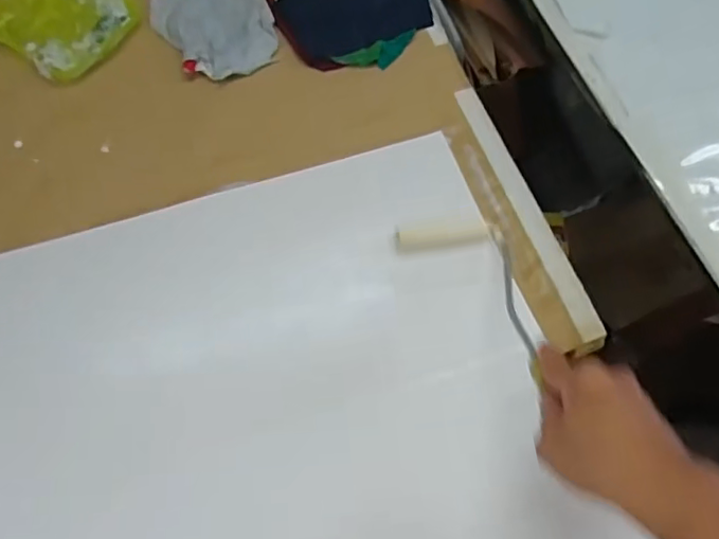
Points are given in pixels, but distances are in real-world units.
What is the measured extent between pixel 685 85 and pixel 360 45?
1.423ft

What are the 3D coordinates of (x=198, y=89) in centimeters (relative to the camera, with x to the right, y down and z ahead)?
(-17.8, -19.9, 64.2)

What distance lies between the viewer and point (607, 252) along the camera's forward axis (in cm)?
108.3

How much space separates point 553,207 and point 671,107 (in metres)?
0.275

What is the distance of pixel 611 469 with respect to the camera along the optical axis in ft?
1.221

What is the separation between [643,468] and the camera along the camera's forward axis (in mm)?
360

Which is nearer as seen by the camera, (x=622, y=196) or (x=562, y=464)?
(x=562, y=464)

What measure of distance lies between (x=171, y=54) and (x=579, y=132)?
64.6cm

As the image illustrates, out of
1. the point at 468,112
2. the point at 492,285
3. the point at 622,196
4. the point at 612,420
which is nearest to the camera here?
the point at 612,420

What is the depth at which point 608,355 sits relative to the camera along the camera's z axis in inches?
35.84

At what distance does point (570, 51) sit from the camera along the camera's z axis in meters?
0.666

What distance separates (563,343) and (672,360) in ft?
2.461

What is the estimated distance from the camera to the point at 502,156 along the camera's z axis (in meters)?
0.649

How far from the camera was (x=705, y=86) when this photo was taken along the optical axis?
77.7 cm

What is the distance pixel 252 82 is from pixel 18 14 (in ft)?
0.908

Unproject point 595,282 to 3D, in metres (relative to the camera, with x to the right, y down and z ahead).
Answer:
(0.428, 0.022, 1.099)

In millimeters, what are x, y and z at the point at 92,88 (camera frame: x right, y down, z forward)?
(-290, -197, 625)

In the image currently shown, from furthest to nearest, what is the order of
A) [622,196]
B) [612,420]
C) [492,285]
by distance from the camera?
[622,196] > [492,285] > [612,420]

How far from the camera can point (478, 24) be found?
2.567ft

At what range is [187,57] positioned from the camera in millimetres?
632

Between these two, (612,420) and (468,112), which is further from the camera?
(468,112)

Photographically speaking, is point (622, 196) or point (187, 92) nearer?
point (187, 92)

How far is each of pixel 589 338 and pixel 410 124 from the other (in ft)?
0.977
